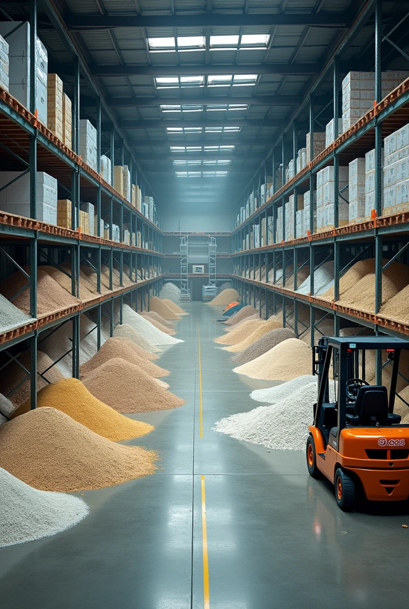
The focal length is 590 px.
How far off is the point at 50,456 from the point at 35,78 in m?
6.30

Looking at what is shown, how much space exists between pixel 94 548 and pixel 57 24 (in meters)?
11.0

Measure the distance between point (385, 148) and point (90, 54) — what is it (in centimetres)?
913

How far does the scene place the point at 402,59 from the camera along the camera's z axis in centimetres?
1588

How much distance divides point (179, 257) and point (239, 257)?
878 centimetres

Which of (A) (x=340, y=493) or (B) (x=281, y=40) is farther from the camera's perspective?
(B) (x=281, y=40)

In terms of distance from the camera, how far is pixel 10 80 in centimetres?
985

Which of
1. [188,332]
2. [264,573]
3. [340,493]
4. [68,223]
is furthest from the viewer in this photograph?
[188,332]

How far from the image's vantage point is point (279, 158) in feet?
91.4

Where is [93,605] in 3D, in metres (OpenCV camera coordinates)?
(-0.94, 2.55, 4.97)

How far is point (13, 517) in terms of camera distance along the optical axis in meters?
6.27

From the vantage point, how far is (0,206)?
1045 centimetres

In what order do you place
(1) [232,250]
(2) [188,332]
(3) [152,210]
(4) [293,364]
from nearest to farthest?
(4) [293,364], (2) [188,332], (3) [152,210], (1) [232,250]

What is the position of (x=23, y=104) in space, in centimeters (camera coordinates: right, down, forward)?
(-304, -335, 985)

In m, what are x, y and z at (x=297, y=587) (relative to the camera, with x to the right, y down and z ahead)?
(0.84, 2.54, 5.28)

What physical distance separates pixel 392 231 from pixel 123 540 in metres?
6.52

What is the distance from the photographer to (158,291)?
149 ft

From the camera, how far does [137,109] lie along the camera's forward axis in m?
22.2

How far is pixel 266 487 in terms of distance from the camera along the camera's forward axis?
7.92 metres

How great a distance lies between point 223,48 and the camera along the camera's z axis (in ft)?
51.2

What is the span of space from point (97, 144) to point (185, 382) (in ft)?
24.4

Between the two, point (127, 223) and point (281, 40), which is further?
point (127, 223)
